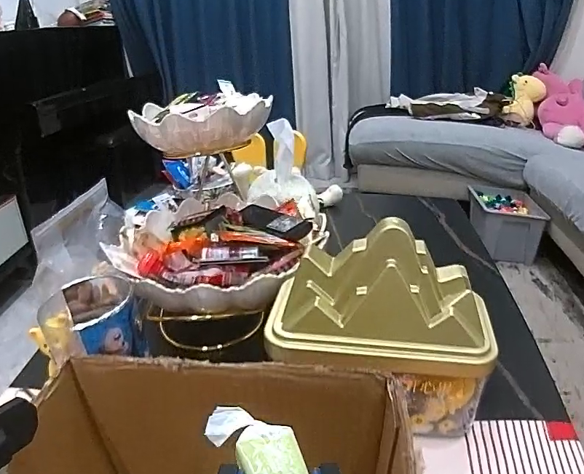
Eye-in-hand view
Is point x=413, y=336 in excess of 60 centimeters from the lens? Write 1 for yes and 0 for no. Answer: 0
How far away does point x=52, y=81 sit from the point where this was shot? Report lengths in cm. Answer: 191.1 centimeters
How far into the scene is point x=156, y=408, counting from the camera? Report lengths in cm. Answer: 28.8 centimeters
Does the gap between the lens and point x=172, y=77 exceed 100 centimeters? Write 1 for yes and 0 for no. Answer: 1
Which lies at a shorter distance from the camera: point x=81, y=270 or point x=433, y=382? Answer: point x=433, y=382
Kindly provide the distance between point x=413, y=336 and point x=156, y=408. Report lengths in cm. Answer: 21.1 centimeters
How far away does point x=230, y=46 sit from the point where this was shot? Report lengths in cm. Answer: 238.5 centimeters
